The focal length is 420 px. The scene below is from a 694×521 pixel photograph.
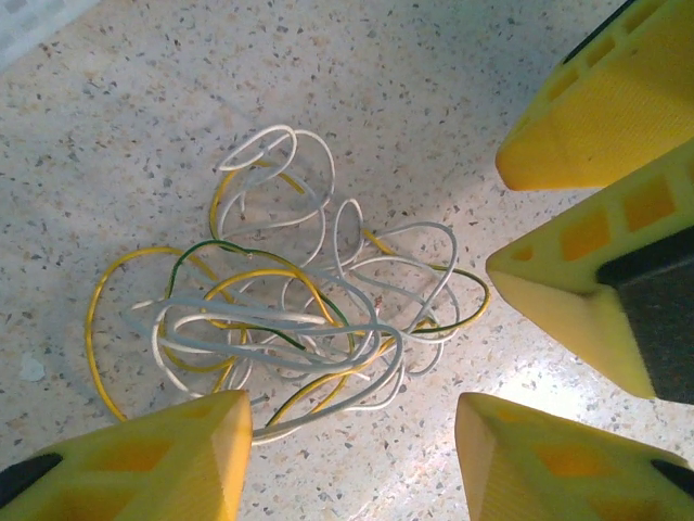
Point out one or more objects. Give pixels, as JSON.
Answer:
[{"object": "cables", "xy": [293, 315]}]

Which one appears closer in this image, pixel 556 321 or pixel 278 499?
pixel 556 321

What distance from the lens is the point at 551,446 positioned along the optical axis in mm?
69

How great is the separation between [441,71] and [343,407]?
153 mm

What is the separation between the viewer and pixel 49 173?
6.25 inches

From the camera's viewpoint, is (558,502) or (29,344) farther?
(29,344)

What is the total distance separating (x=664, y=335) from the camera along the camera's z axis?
70 millimetres

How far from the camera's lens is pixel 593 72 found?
11.0 centimetres

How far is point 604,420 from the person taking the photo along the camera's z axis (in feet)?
0.61

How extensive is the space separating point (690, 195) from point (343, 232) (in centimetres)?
12.4

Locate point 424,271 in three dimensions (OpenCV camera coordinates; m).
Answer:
(0.033, 0.005, 0.180)

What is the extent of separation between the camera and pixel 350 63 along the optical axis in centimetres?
18.6

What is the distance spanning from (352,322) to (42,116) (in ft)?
0.47

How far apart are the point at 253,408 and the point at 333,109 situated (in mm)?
127

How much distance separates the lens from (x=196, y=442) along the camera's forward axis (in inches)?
2.67

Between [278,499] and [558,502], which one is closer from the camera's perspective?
[558,502]

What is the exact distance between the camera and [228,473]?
79 millimetres

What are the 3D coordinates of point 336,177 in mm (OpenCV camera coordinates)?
(-4, -35, 178)
